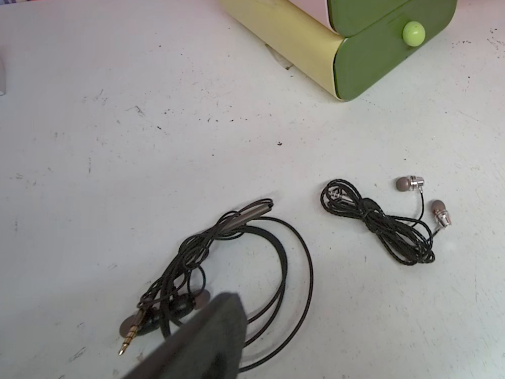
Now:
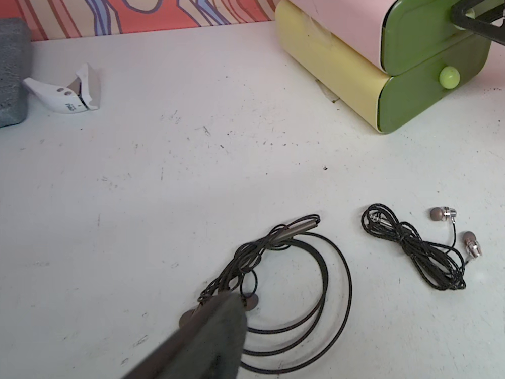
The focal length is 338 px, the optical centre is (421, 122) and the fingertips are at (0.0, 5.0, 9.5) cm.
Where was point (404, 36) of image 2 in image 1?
out of view
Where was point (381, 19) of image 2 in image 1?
out of view
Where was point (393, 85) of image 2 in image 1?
[349, 47]
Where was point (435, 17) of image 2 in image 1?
out of view
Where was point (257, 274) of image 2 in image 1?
[204, 270]
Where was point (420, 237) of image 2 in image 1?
[384, 213]
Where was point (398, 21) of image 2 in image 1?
out of view
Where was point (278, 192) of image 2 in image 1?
[227, 175]
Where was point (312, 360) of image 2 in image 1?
[274, 353]
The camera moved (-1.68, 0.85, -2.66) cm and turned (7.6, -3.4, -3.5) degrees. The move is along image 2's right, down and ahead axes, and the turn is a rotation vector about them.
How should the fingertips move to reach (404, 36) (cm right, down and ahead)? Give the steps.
Match in image 1: out of view, so can't triangulate
Depth by eye ≈ 29.5 cm
Right of the camera ≈ -1.5 cm
Down from the camera ≈ -7.0 cm
From the fingertips = (right, down, depth) - fingertips = (-1.5, -7.0, 29.5) - (0.0, 5.0, 9.5) = (-1.5, -12.0, 20.0) cm
Between the fingers? no
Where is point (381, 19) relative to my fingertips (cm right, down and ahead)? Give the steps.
Match in image 1: out of view, so can't triangulate
Depth by eye ≈ 27.7 cm
Right of the camera ≈ -3.2 cm
Down from the camera ≈ -7.9 cm
From the fingertips = (right, down, depth) - fingertips = (-3.2, -7.9, 27.7) - (0.0, 5.0, 9.5) = (-3.2, -12.9, 18.2) cm
Between the fingers? no
